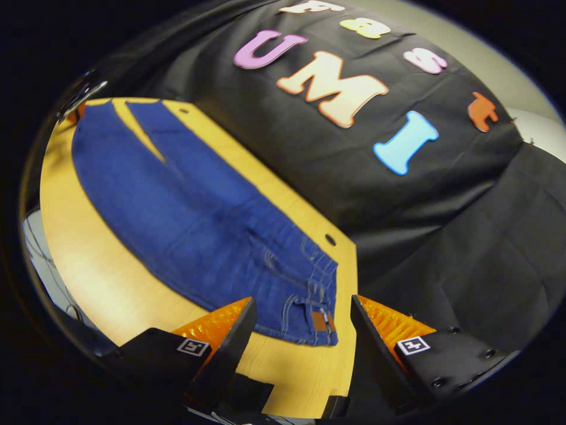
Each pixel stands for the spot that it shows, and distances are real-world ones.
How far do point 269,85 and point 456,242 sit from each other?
3.568ft

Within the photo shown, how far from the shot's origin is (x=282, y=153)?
703 millimetres

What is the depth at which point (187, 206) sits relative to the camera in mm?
321

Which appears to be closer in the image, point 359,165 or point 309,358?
point 309,358

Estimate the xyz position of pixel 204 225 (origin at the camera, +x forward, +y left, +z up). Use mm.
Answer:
(322, 142, -25)

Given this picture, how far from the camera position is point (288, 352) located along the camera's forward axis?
0.218 meters

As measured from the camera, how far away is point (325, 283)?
40.9cm

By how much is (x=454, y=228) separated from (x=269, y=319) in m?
0.867

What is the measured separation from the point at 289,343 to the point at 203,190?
0.371 meters

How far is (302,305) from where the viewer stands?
303mm

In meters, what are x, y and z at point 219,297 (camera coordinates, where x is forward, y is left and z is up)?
(0.233, 0.093, -0.135)

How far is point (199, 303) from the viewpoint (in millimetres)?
208

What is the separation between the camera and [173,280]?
207 mm

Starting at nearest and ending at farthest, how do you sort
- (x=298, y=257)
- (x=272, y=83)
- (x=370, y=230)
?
1. (x=298, y=257)
2. (x=272, y=83)
3. (x=370, y=230)

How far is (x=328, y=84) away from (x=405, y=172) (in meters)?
0.489

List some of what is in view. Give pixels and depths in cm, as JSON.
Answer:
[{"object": "jeans", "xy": [193, 218], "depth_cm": 31.2}, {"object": "waistband", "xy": [313, 321], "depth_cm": 27.6}, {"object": "black cloth wall", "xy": [458, 236], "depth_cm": 54.9}]

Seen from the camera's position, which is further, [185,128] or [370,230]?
[370,230]

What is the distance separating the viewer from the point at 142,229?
0.723 feet
